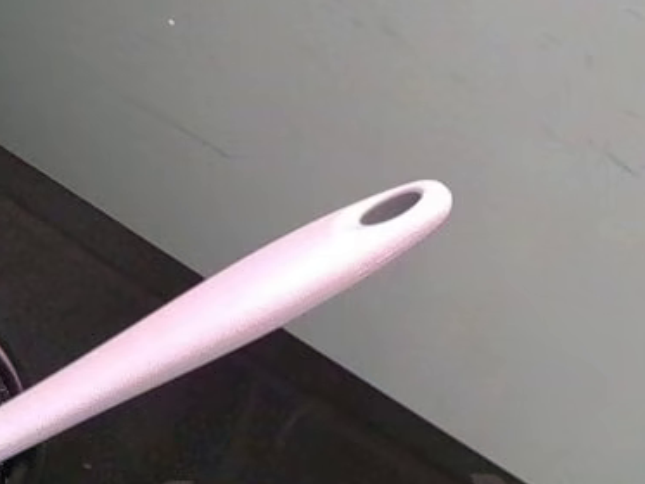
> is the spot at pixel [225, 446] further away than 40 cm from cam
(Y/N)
N
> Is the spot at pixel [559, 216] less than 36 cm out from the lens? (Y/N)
N
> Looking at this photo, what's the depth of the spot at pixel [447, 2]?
It's about 59.9 cm away.
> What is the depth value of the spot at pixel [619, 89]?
Depth: 58.9 cm.
